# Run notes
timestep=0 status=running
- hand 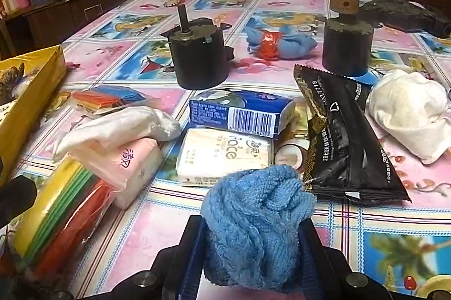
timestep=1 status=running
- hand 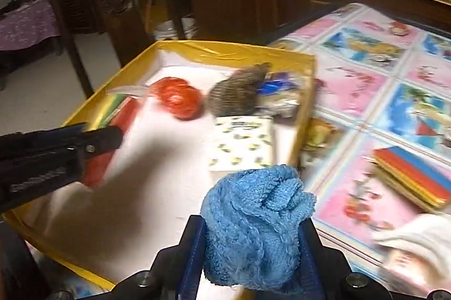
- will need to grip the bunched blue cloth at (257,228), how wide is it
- 3.6cm.
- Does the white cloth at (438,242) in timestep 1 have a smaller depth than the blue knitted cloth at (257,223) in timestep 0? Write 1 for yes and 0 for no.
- 0
